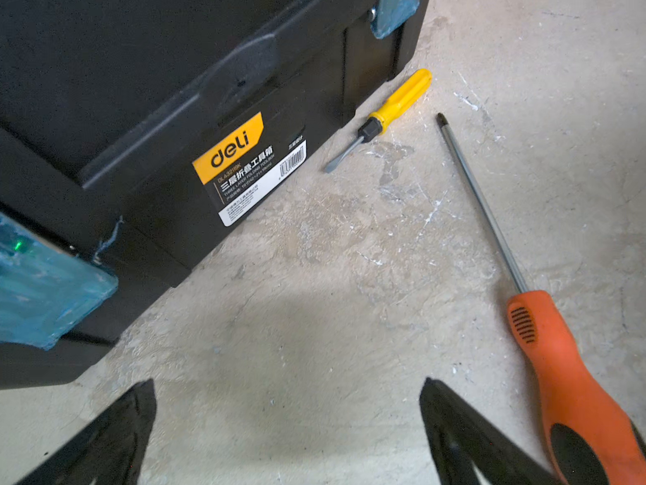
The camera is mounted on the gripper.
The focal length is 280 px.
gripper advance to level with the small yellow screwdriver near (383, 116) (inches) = 7.2
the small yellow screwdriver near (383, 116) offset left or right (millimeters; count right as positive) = 76
